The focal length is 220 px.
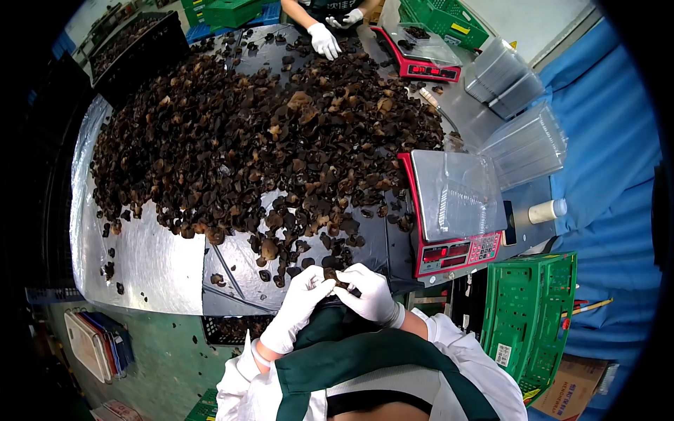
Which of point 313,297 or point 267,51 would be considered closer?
point 313,297

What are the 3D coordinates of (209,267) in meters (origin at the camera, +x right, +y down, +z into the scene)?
(-0.326, 0.132, 0.468)

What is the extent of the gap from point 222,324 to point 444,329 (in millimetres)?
1187

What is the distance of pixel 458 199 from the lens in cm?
46.9

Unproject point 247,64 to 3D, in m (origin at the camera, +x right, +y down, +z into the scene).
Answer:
(-0.329, -0.549, 0.594)

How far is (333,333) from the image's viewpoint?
1.148 feet

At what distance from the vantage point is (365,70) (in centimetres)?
59.6

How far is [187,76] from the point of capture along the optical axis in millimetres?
431

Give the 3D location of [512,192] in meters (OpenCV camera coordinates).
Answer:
(0.716, -0.097, 0.669)

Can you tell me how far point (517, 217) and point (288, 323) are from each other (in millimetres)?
869

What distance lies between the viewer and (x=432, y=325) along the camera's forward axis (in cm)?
33.6

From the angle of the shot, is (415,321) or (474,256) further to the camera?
(474,256)

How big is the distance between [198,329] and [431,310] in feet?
5.630

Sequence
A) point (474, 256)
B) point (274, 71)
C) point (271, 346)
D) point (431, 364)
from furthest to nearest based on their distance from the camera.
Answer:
point (274, 71)
point (474, 256)
point (271, 346)
point (431, 364)

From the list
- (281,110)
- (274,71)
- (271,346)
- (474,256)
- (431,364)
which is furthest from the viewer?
(274,71)

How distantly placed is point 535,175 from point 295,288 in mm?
749

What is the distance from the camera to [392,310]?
33.0cm

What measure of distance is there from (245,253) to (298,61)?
65.9cm

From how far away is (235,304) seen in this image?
0.458 metres

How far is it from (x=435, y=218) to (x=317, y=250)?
0.936 feet

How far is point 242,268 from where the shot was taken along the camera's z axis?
478mm

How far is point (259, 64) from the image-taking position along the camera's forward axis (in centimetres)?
60.0

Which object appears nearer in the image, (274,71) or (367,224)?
(367,224)
